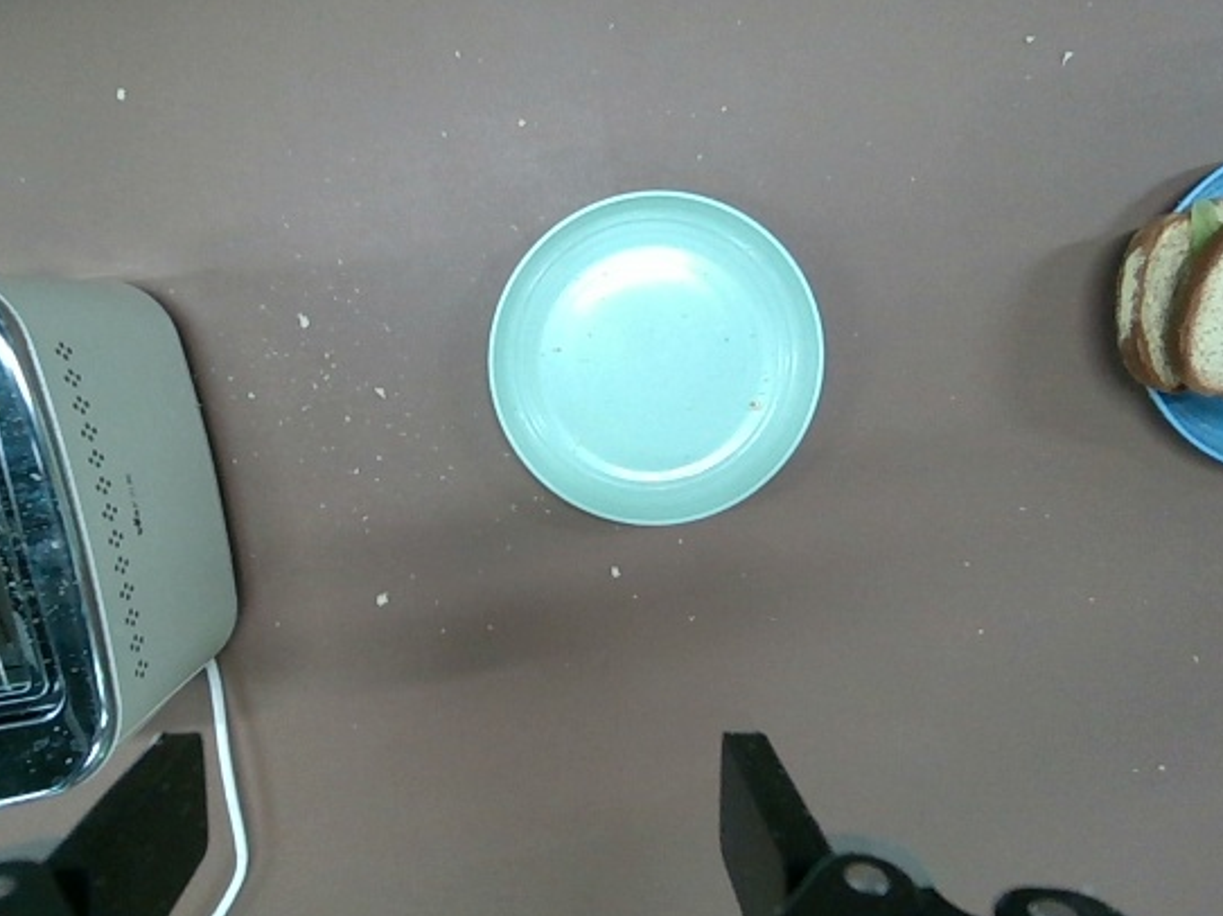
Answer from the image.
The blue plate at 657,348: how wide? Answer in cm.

20 centimetres

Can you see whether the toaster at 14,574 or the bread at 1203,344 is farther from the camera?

the bread

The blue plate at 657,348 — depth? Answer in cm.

54 centimetres

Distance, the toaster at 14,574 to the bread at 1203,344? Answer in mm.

608 millimetres

